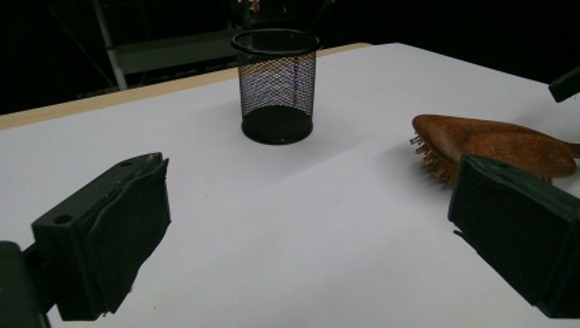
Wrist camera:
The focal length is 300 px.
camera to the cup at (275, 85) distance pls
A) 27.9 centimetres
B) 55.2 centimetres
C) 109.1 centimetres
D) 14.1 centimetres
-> A
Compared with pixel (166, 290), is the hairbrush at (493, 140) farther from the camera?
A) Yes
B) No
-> A
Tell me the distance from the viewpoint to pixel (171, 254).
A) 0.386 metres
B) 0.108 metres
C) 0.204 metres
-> C
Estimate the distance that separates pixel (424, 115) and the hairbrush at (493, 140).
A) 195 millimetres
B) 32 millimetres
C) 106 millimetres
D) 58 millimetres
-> D
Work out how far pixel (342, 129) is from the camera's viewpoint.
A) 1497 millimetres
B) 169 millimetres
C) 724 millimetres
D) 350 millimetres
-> D
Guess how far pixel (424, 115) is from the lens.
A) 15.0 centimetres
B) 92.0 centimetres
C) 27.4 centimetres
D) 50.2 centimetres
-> C
